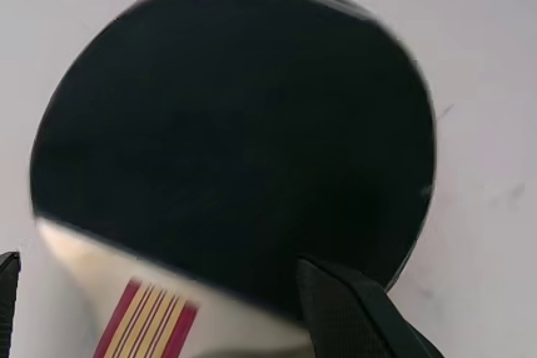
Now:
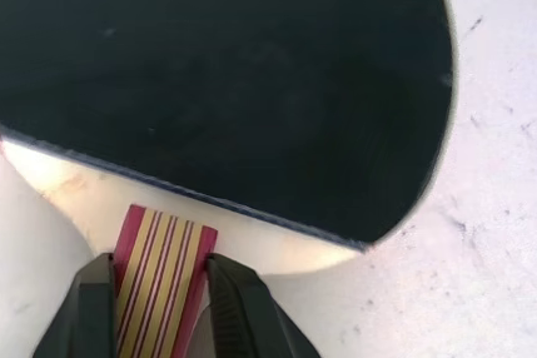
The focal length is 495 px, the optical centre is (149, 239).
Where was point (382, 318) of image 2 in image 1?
out of view
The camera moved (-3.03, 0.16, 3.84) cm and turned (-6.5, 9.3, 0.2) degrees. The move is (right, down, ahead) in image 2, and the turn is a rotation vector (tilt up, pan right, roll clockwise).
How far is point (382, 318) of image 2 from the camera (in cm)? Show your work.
In image 1: out of view, so can't triangulate
Estimated depth: about 15.8 cm
